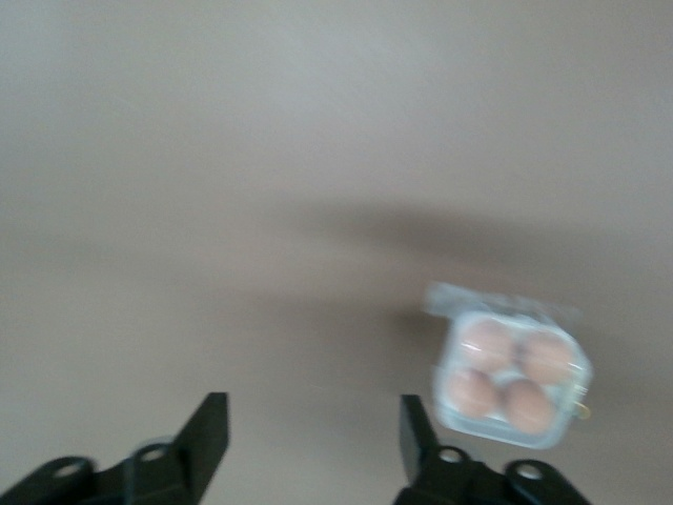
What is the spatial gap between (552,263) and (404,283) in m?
0.126

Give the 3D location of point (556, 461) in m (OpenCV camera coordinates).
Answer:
(0.214, 0.201, 0.398)

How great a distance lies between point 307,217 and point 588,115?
0.773 feet

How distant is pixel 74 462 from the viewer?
104 millimetres

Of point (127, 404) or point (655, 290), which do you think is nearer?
point (655, 290)

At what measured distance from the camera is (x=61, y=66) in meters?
0.342

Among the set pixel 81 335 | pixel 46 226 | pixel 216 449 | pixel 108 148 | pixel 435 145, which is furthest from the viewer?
pixel 81 335

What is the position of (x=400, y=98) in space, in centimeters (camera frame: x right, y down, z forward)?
(4.8, -12.5, 32.1)

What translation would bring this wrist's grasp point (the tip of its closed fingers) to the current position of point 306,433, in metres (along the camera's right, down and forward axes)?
(-0.024, 0.121, 0.257)

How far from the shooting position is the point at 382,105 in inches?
12.75

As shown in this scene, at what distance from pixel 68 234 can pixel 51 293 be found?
69 mm

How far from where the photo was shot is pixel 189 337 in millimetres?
404

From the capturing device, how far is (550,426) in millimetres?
341

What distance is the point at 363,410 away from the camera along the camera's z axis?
0.406 m

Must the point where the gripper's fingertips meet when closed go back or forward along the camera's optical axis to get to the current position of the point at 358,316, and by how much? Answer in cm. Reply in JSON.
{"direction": "forward", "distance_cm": 21.4}

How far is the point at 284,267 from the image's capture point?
1.221ft

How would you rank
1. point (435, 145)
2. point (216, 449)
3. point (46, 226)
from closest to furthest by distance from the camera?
point (216, 449) → point (435, 145) → point (46, 226)

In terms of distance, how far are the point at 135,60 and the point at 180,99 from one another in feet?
0.155

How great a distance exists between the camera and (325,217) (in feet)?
1.164

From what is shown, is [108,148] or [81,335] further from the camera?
[81,335]

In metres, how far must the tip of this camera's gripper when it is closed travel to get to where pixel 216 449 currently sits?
0.040

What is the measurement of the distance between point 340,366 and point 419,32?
296mm

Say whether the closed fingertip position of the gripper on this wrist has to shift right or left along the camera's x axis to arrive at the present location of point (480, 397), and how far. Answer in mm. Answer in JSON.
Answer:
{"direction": "right", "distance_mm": 126}

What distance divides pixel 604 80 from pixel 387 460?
0.391 meters

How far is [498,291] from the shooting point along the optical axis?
1.169 ft

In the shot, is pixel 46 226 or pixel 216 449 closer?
pixel 216 449

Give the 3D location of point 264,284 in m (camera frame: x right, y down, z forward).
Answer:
(-0.070, 0.026, 0.379)
